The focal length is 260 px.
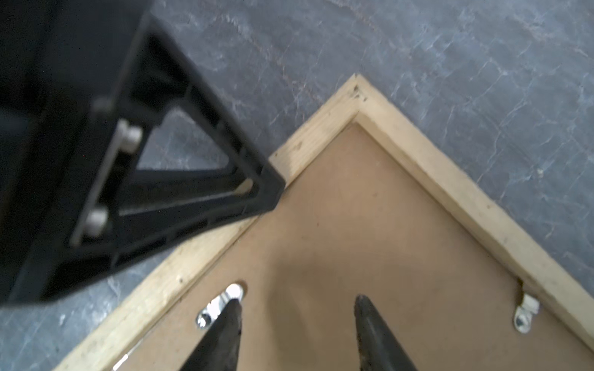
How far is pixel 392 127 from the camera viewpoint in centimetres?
12.6

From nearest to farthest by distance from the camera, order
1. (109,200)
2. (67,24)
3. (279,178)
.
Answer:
(67,24) < (109,200) < (279,178)

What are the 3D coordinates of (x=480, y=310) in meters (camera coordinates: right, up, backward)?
(0.086, -0.054, -0.124)

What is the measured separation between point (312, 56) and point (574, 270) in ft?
0.596

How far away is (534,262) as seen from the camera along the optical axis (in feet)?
0.393

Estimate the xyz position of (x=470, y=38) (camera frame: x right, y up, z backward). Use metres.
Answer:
(0.113, 0.090, -0.161)

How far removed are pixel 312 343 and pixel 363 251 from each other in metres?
0.045

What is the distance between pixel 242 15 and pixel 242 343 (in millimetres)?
169

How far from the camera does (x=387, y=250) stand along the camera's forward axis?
128 mm

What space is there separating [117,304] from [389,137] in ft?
0.495

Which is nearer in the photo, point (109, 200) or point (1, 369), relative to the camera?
point (109, 200)

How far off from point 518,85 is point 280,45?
151mm

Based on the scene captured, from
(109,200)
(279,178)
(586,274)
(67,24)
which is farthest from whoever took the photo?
(586,274)

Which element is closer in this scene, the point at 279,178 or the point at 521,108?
the point at 279,178

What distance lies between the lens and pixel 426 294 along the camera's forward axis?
0.410ft

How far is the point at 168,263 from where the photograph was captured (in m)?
0.116

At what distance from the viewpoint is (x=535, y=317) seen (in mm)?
125

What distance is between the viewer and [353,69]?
15.2cm

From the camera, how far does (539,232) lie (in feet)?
0.469

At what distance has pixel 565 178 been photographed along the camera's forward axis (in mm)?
149

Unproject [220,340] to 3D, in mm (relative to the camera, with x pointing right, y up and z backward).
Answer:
(-22, -43, -80)

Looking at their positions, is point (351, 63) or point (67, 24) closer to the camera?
point (67, 24)
